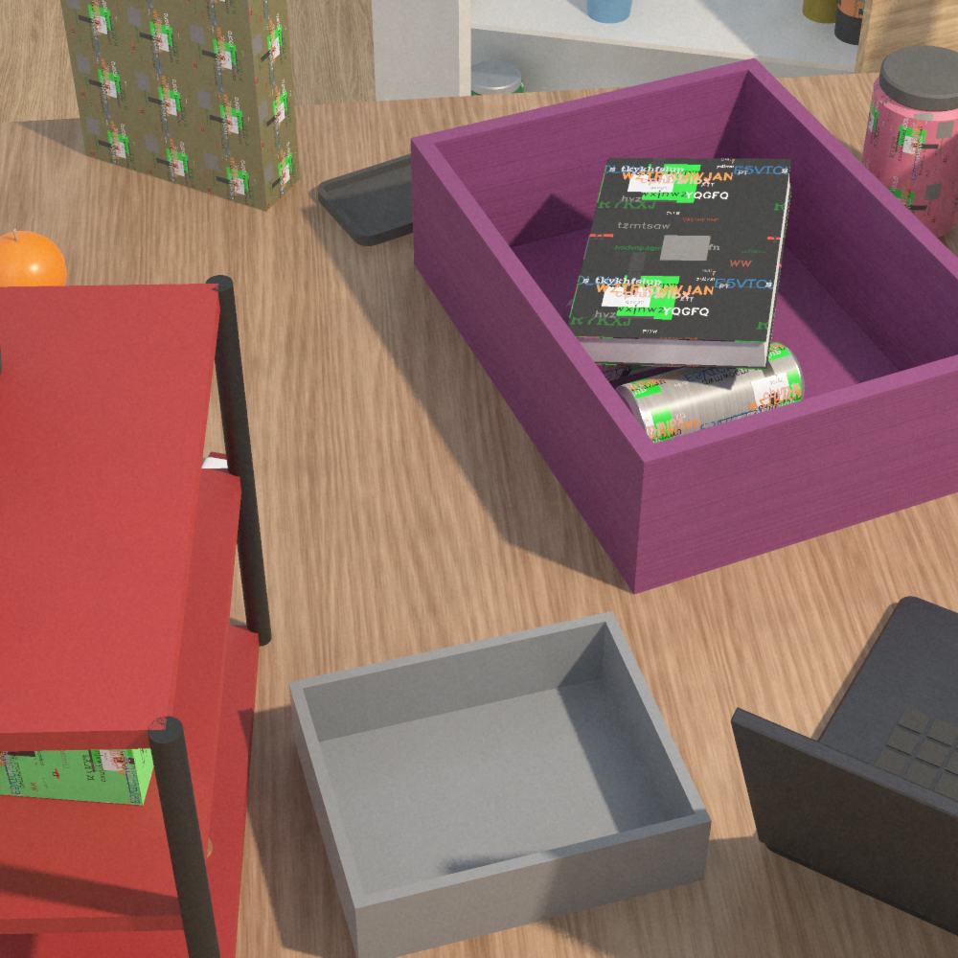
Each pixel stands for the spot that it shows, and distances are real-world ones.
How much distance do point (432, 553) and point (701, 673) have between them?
0.677 ft

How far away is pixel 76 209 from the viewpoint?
161.9 centimetres

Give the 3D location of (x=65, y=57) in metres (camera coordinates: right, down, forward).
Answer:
(-0.644, -0.656, 3.010)

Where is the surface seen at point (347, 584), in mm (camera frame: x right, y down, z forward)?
(-89, 71, 1300)

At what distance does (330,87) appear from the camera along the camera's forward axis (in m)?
2.946

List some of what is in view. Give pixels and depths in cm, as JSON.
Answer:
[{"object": "can", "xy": [712, 395], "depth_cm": 136.7}, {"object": "book", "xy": [683, 262], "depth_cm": 138.8}]

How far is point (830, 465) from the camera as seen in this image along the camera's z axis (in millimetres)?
1287

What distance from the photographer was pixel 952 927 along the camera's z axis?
1090 millimetres

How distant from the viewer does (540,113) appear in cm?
150.5

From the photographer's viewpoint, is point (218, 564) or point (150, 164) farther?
point (150, 164)

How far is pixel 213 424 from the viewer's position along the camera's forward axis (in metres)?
1.419

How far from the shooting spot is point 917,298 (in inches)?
55.36

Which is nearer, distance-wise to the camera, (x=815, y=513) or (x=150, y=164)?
(x=815, y=513)

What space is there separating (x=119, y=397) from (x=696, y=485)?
41.3 cm

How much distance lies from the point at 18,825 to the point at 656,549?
479 millimetres

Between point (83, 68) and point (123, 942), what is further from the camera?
point (83, 68)

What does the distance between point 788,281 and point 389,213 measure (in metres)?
0.335

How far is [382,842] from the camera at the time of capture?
114.1cm
